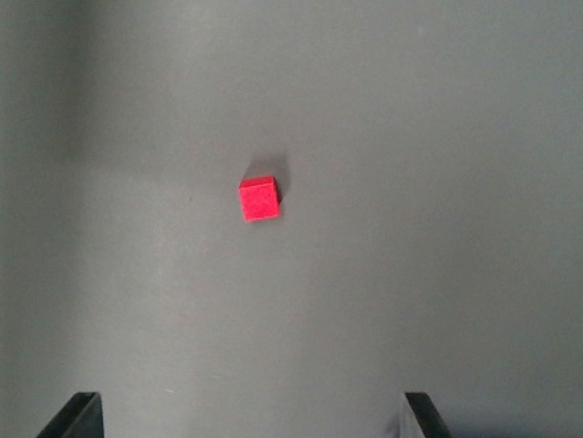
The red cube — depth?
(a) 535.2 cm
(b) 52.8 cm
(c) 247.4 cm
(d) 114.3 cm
b
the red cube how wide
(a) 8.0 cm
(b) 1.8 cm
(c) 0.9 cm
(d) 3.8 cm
d
